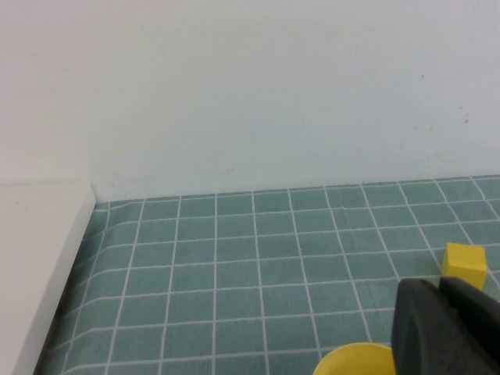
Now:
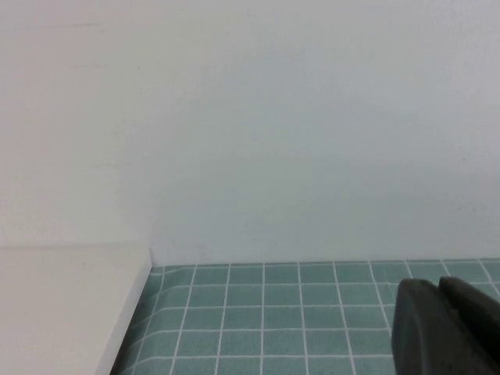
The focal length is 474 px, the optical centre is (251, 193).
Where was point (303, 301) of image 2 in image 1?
[257, 232]
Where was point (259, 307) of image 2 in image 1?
[212, 240]
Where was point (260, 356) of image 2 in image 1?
[213, 290]
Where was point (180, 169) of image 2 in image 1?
[117, 95]
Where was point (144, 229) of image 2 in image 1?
[83, 163]
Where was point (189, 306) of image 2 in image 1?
[137, 243]
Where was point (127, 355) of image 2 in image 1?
[72, 296]
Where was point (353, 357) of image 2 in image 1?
[308, 285]
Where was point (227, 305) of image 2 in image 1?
[178, 240]
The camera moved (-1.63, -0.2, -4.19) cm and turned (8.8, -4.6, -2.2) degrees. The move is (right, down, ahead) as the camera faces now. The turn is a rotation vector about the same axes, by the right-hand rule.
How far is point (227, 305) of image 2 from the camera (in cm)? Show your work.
Same point in image 1: (178, 240)
Lens distortion: small
Without the rotation = (178, 240) rotated by (-8.8, 4.6, 2.2) degrees = (212, 312)
Shift in x = 212 - 227 = -15 px
Pixels from centre = 212 - 251 = -39 px
Depth = (focal length * move right - pixels from centre * move ahead) / shift = (474 * (-1.63) - (-39) * (-4.19)) / (-15) = (-772.62 - 163.41) / (-15) = -936.03 / (-15) = 62.4 cm
